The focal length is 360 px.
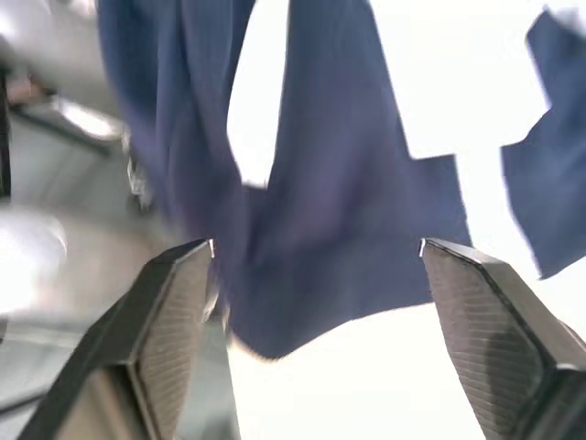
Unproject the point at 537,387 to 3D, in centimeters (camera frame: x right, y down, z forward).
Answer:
(4.2, 2.8, 6.0)

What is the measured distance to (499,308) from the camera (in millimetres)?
67

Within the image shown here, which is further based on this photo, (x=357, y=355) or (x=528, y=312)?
(x=357, y=355)

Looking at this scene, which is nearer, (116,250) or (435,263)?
(435,263)

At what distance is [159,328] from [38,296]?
0.784 ft

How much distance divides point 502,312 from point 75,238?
29.8 centimetres

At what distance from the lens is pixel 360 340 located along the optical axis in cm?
18.6

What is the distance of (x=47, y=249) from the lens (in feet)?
0.839

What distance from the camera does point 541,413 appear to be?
0.200ft

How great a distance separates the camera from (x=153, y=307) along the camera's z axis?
66 mm

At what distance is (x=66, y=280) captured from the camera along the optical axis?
263 millimetres

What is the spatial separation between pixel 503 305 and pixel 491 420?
24 mm

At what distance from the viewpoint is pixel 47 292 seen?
0.252 m

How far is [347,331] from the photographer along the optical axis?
184 mm

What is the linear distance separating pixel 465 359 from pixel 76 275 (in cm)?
27.6

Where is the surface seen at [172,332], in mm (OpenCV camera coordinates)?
(-23, 23, 72)

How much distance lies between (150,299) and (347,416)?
0.504 feet

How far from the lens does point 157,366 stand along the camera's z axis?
66 millimetres

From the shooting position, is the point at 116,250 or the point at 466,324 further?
the point at 116,250

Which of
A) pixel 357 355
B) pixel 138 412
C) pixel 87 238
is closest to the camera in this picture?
pixel 138 412

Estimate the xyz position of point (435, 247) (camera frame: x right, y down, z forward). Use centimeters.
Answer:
(4.0, 0.7, 9.8)

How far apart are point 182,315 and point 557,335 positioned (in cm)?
7.0

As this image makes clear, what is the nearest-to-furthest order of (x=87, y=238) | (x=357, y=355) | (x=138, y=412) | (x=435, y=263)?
(x=138, y=412) → (x=435, y=263) → (x=357, y=355) → (x=87, y=238)
